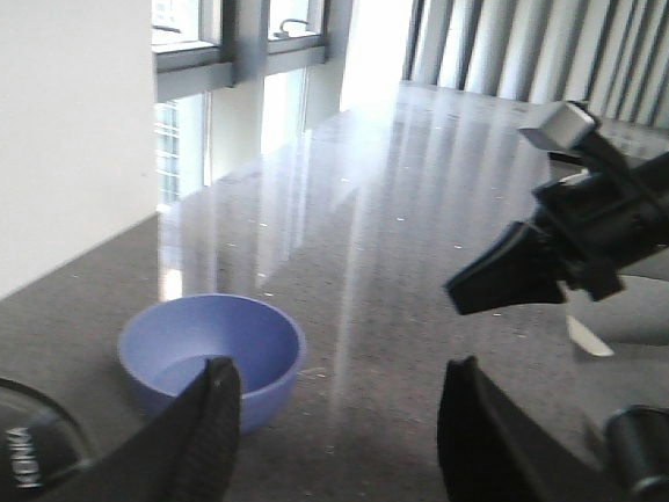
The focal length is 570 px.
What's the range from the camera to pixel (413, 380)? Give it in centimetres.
57 centimetres
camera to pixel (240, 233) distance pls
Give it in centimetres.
81 centimetres
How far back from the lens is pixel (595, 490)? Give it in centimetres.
7 centimetres
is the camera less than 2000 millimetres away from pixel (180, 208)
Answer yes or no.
yes
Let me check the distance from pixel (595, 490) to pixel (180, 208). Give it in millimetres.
838 millimetres
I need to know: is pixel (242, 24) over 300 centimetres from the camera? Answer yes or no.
no
